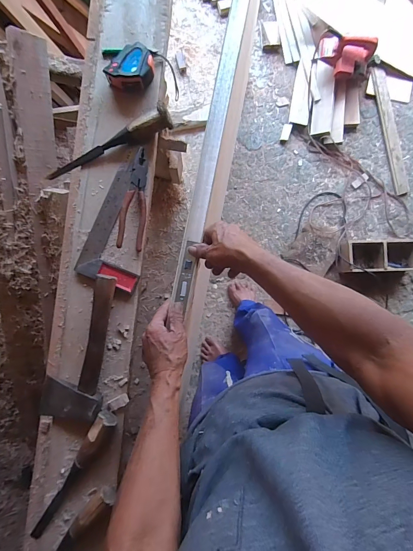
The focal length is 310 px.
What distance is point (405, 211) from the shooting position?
131.3 centimetres

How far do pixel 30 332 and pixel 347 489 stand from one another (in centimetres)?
90.1

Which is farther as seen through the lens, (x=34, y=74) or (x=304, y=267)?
(x=304, y=267)

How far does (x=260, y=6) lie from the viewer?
4.331ft

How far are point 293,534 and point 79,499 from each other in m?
0.564

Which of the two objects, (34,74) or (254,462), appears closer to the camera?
(254,462)

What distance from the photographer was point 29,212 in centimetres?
76.2

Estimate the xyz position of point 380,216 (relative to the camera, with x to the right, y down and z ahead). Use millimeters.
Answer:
(746, -254, 1309)

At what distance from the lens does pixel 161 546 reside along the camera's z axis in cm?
33.4

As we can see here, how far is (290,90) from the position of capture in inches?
51.73

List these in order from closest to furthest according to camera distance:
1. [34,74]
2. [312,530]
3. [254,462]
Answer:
[312,530]
[254,462]
[34,74]

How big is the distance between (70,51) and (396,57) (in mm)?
1409

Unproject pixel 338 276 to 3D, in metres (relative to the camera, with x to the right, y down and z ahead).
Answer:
(0.559, 0.003, 1.291)

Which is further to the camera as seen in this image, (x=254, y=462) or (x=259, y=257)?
(x=259, y=257)

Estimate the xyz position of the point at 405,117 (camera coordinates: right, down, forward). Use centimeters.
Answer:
(86.1, -68.1, 131.8)

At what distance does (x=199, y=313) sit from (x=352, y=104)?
1.105m

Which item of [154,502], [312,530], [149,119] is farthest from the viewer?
[149,119]

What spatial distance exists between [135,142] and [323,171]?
3.240 feet

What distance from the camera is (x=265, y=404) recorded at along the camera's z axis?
39.8 cm

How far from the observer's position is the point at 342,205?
1.312 meters

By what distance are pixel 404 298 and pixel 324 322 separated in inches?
47.26

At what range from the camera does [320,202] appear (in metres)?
1.310

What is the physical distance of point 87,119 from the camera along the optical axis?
0.606 meters
